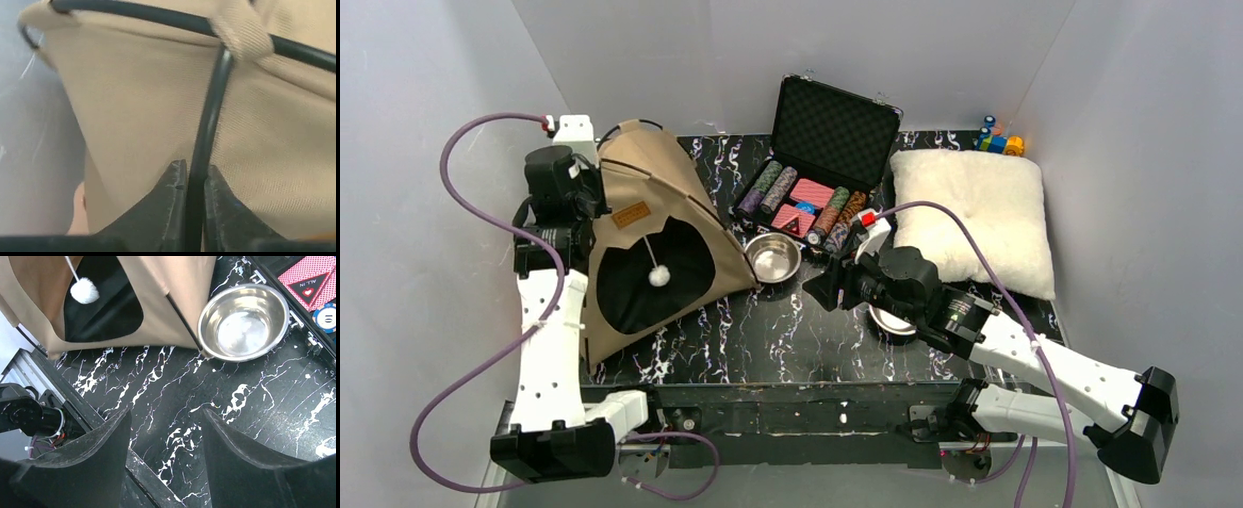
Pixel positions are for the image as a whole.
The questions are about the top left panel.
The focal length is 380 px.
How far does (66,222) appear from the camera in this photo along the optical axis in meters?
0.521

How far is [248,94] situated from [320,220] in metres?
0.061

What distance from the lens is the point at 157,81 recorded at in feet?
0.513

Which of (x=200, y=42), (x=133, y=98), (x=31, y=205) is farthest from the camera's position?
(x=31, y=205)

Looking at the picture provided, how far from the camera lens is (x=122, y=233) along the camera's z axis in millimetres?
80

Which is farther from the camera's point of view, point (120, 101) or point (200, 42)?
point (120, 101)

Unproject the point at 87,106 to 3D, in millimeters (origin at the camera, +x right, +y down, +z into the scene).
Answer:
(-36, -9, 176)

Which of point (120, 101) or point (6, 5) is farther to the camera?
point (6, 5)

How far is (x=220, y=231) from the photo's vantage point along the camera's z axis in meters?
0.079

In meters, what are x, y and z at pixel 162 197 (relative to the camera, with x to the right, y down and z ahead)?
(-0.001, 0.019, 0.103)

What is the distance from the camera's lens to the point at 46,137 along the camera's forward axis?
45.1cm

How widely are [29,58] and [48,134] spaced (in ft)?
0.307

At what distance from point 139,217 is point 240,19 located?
73mm

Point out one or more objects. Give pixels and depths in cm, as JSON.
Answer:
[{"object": "pet tent", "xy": [324, 139], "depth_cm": 15.0}]

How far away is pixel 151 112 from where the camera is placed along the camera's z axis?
160mm

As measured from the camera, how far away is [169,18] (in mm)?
131

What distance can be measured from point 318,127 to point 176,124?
0.057 meters

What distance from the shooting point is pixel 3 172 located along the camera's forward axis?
39.3 centimetres
